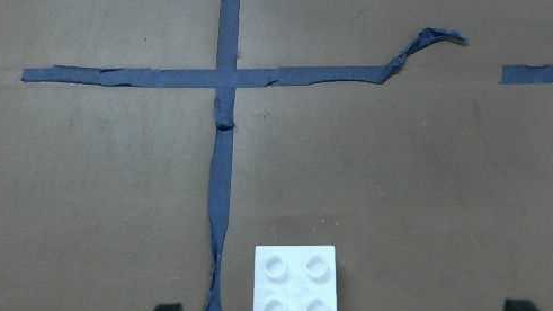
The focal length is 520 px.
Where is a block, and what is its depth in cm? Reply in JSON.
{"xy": [295, 277], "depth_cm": 20.4}
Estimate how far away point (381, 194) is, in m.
0.234
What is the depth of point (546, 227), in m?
0.227
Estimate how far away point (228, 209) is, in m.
0.234
